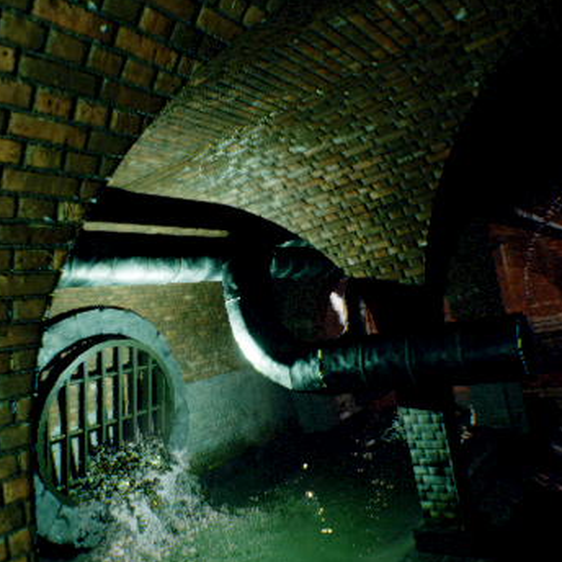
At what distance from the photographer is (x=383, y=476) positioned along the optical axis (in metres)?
9.93

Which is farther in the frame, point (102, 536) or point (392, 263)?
point (102, 536)

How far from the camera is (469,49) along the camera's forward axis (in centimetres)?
385

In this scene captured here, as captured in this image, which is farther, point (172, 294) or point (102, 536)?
point (172, 294)

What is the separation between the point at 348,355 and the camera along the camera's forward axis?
18.5 feet

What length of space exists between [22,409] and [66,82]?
1.18 metres

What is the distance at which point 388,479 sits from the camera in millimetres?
9699

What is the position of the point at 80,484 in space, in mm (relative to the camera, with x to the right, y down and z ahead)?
(-2904, 2941, 7229)

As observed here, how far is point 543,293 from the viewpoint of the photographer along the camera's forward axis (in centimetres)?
2322

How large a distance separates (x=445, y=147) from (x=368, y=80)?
1.02m

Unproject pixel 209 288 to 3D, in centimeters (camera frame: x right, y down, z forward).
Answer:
(-138, 15, 977)

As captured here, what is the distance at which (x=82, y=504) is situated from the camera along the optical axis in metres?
7.08

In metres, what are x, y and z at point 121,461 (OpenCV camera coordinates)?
(-2.45, 2.76, 7.71)

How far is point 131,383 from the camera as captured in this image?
7.89 m

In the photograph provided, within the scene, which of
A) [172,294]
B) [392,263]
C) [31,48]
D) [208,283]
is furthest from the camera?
[208,283]

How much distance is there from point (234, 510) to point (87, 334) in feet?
12.9

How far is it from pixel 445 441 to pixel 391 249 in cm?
209

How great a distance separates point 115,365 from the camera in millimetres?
7632

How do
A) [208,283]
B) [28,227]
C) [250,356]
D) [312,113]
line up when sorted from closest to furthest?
[28,227], [312,113], [250,356], [208,283]

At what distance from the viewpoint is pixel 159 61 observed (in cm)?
199

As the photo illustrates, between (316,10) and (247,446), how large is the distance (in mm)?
9050

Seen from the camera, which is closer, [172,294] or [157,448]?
[157,448]

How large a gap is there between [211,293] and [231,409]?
241 centimetres
